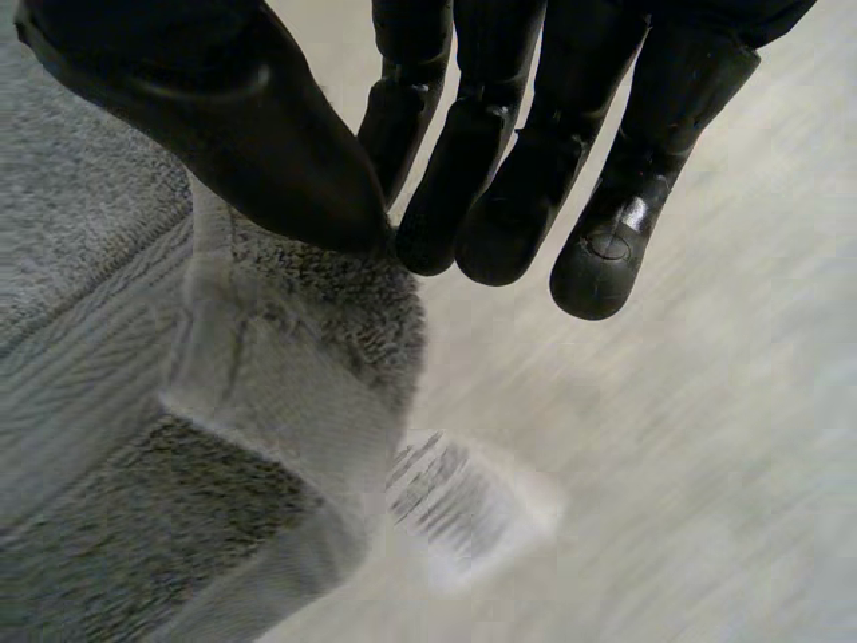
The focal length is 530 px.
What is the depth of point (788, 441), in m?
0.508
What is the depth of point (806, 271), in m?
0.554
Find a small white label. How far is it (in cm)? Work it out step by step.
Position in the image: (469, 509)
Endpoints: (425, 435), (510, 562)
Size in pixels = sqrt((510 - 425)^2 + (562 - 435)^2) = 153 px
Physical size: about 13.8 cm
Depth = focal length * physical size / size in pixels = 530 * 13.8 / 153 = 47.8 cm
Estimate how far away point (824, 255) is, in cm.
55.8
